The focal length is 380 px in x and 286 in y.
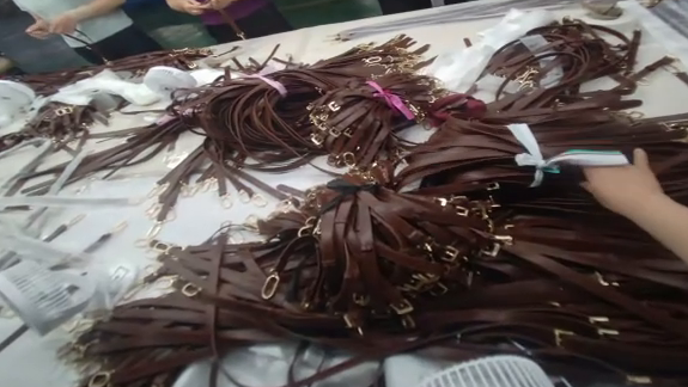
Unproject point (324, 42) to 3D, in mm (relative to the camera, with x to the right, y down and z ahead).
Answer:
(-89, -842, 1451)

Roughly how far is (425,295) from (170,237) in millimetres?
611

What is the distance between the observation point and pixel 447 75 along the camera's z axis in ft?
3.34

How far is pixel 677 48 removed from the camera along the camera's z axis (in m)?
0.86

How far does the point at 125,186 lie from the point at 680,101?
147.2 centimetres

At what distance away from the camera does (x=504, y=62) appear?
94.8 cm

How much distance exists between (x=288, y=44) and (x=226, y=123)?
0.80m

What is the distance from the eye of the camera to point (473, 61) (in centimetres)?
99.9

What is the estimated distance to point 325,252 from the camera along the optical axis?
0.64 meters

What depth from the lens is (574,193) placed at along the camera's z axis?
65.0 centimetres

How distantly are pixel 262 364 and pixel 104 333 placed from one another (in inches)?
13.33

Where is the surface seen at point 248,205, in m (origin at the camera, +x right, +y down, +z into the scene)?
(-0.225, 0.031, 0.954)

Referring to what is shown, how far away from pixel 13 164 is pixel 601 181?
1.84 m

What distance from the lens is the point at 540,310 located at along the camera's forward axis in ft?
1.96

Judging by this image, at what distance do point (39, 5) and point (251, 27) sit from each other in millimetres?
1073

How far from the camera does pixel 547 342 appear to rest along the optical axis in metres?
0.57

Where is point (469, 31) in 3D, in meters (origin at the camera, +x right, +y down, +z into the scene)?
(0.445, -0.743, 1.167)

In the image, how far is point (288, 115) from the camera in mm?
1091
